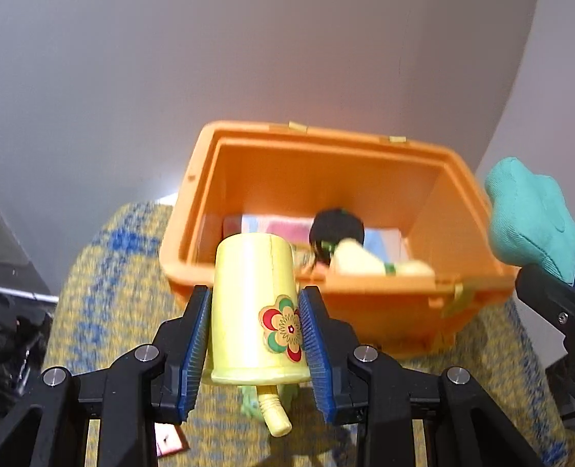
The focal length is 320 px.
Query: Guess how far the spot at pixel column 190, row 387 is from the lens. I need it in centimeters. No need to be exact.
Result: 7 cm.
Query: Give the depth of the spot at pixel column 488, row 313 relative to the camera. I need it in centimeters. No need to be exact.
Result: 35 cm.
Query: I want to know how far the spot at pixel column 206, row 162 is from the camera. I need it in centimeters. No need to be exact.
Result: 27 cm.
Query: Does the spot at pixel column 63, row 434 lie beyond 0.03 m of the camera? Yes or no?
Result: Yes.
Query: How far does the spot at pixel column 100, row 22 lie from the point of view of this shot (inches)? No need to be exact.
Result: 10 in.
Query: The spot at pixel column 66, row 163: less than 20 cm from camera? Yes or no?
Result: No.
